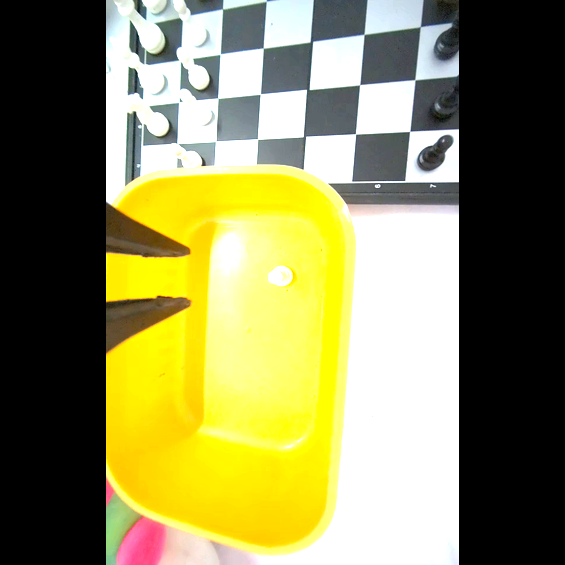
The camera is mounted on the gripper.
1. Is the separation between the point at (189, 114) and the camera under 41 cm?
Yep
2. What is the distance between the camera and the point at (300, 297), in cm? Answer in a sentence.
The camera is separated from the point at (300, 297) by 17.8 cm.
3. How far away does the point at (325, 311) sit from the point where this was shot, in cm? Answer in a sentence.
Relative to the camera, the point at (325, 311) sits at a depth of 17.2 cm.
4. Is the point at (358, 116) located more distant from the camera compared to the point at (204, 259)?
Nope
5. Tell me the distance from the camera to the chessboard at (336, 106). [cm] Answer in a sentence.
From the lens, the chessboard at (336, 106) is about 15.1 cm away.
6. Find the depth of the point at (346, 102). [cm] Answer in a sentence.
The distance from the camera to the point at (346, 102) is 14.9 cm.
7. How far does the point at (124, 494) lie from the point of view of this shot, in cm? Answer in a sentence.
Relative to the camera, the point at (124, 494) sits at a depth of 14.4 cm.
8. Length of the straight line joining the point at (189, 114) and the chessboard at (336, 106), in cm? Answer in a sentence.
The point at (189, 114) and the chessboard at (336, 106) sit about 11.8 cm from each other.
